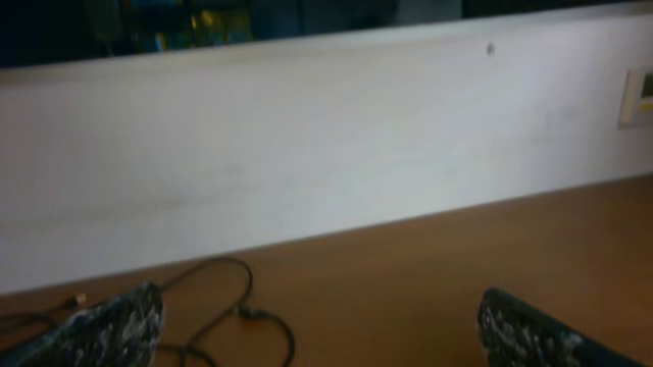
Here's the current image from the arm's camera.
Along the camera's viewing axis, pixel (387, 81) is 0.63 m out.
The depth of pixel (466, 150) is 0.71 m.
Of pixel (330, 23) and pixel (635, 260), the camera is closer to pixel (635, 260).
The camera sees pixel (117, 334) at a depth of 0.07 m.
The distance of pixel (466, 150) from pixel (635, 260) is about 0.33 m.
